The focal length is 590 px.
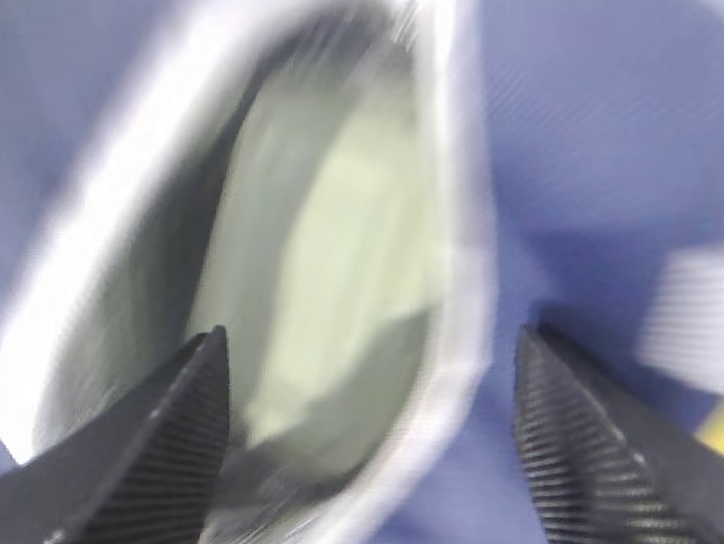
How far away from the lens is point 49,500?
68 millimetres

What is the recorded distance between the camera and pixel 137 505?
7.9cm

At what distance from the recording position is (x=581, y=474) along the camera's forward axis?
0.290 feet

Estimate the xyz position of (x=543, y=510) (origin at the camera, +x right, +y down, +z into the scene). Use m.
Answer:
(0.032, 0.041, 0.106)

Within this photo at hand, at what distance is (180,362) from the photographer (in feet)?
0.339

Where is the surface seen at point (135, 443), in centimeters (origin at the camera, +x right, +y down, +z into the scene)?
(-3.0, 2.2, 8.0)

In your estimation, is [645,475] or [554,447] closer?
[645,475]

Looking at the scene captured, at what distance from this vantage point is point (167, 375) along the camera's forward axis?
9.9 centimetres

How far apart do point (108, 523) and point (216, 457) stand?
0.141ft

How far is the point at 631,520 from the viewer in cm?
7.2

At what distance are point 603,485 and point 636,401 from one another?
16 millimetres

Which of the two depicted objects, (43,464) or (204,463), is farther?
(204,463)

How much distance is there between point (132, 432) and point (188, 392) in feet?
0.049

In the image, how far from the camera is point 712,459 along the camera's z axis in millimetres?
75

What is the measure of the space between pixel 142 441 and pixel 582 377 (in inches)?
2.60

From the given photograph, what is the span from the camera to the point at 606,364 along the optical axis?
113 millimetres

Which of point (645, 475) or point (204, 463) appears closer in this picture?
point (645, 475)

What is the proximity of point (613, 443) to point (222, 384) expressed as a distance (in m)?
0.069

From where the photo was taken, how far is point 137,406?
0.295 feet

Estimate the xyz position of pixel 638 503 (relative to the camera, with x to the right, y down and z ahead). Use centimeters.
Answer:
(3.2, 2.7, 7.1)
